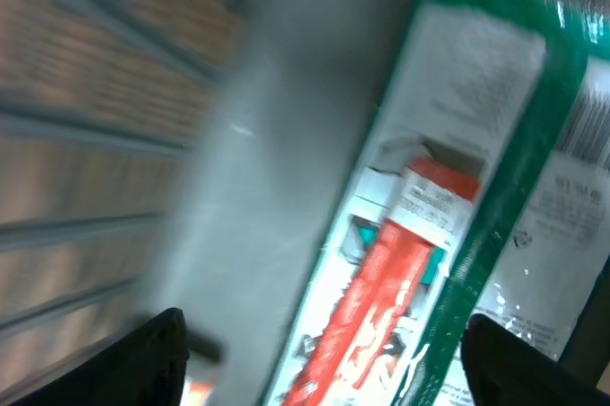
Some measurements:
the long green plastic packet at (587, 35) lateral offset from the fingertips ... right 12.0 cm
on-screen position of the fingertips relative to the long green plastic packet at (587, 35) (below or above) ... below
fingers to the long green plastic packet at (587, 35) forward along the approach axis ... 11.5 cm
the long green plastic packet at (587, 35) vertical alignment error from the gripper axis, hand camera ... up 6.8 cm
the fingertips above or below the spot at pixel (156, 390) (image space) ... above
